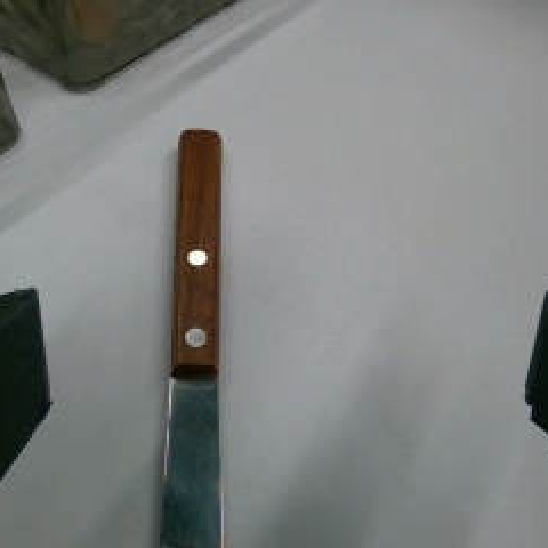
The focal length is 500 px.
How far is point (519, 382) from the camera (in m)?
0.149
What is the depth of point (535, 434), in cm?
14.0
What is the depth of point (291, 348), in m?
0.150
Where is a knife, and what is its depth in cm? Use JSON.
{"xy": [192, 473], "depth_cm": 12.4}
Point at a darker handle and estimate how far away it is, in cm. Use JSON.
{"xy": [199, 147], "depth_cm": 18.3}
